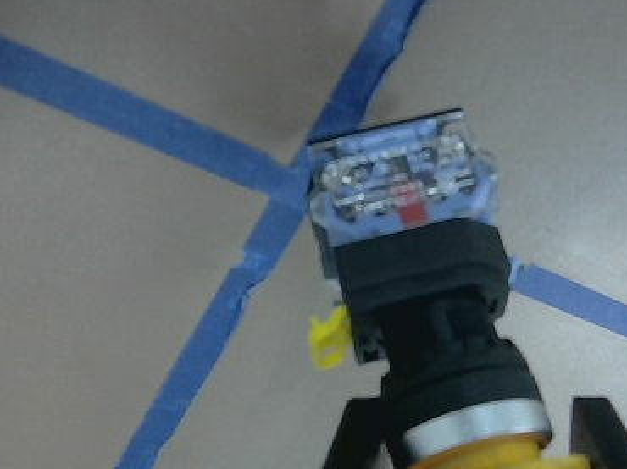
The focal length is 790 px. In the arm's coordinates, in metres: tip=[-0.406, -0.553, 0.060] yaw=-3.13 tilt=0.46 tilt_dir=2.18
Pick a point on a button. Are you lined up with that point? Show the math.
Button: at (416, 271)
Going straight down, the gripper lands at: (400, 265)
Offset right in the picture ≈ -0.010 m (measured in the arm's xy plane; from this camera angle, the point appears right of the landing spot)
Offset up in the picture ≈ 0.037 m
Picture right, in the arm's axes = (cos(yaw), sin(yaw)) = (cos(-3.13), sin(-3.13)) = (-1.000, -0.012)
Picture up, in the arm's axes = (-sin(yaw), cos(yaw)) = (0.012, -1.000)
Move = offset right · picture right + offset up · picture up = -0.010 · (-1.000, -0.012) + 0.037 · (0.012, -1.000) = (0.010, -0.037) m
Target = tip + move = (-0.406, -0.553) + (0.010, -0.037) = (-0.396, -0.590) m
Distance to move = √(0.010² + (-0.037)²) = 0.038 m
Lined up (within 0.02 m)? 0.038 ≥ 0.02, so no
